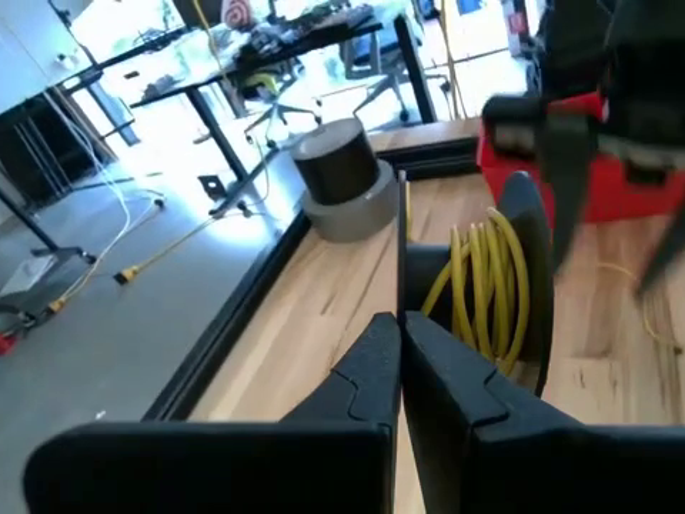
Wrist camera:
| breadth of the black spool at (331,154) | 10 centimeters. |
